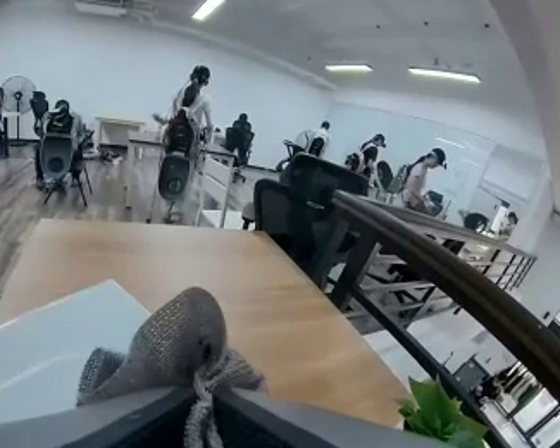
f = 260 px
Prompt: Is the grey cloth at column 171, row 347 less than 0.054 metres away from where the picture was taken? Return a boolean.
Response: False

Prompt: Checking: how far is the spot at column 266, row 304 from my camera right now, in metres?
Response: 0.630 metres

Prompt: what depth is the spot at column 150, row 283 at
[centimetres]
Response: 53.4 centimetres

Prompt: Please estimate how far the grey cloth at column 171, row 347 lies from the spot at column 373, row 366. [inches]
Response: 23.7 inches

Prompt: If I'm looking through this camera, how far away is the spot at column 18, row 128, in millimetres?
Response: 3396 millimetres

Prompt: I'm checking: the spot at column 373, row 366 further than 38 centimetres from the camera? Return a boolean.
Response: True

